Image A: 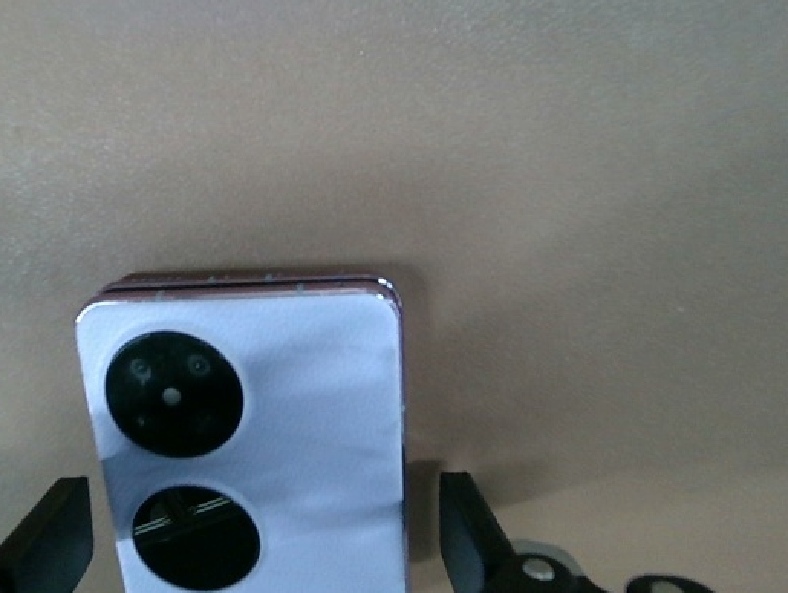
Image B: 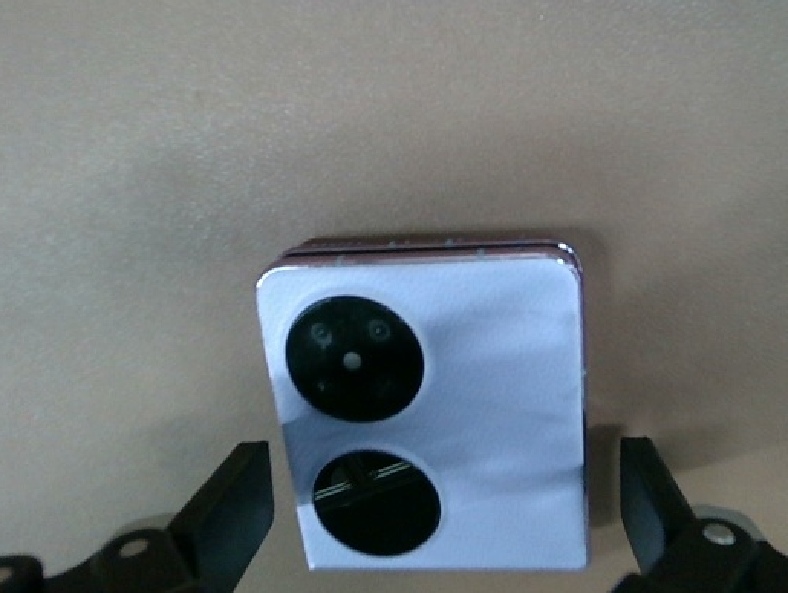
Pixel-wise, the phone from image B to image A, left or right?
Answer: left
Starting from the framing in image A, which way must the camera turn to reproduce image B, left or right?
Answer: left
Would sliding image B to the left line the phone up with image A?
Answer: yes
